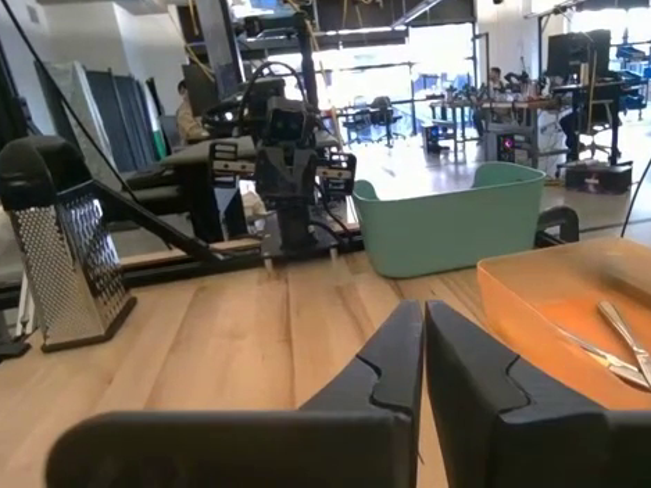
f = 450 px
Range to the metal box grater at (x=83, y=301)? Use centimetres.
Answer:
53.0 cm.
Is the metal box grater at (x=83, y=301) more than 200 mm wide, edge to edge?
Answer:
No.
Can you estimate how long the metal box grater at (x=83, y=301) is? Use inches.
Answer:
9.7 in.
